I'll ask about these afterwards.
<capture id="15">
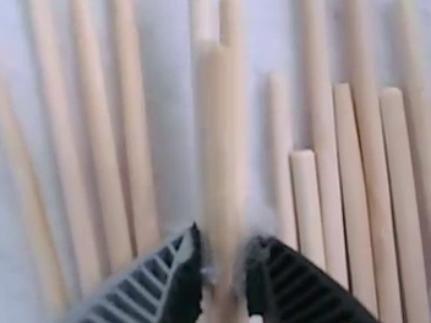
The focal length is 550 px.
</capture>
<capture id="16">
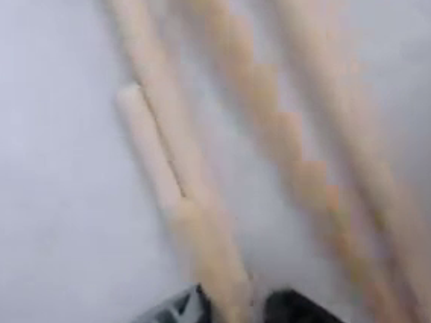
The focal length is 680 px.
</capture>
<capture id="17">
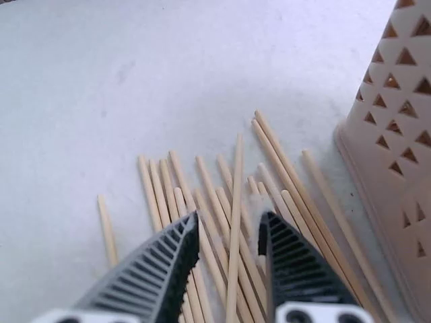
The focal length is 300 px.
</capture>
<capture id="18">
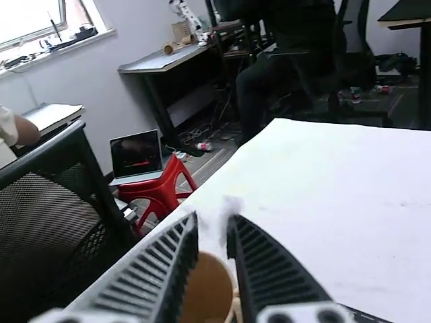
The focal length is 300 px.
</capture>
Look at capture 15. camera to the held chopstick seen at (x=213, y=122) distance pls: 13.3 centimeters.
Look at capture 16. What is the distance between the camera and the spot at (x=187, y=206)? 11.9 centimeters.
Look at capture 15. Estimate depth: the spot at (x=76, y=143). 14.1 centimeters.
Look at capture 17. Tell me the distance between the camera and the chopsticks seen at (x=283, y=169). 21.1 centimeters.
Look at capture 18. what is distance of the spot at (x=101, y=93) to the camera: 210.2 centimeters.
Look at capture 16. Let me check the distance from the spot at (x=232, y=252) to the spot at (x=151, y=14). 4.3 centimeters.
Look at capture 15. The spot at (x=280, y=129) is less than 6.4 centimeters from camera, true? No.
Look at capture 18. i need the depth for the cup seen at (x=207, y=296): 24.3 centimeters.
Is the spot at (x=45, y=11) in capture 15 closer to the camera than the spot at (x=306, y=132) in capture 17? Yes.
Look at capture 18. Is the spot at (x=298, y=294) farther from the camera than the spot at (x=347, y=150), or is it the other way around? The spot at (x=347, y=150).
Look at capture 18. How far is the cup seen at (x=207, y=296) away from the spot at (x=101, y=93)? 210.1 centimeters.
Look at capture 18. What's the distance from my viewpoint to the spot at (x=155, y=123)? 244.4 centimeters.
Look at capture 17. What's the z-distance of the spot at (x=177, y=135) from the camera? 23.6 centimeters.
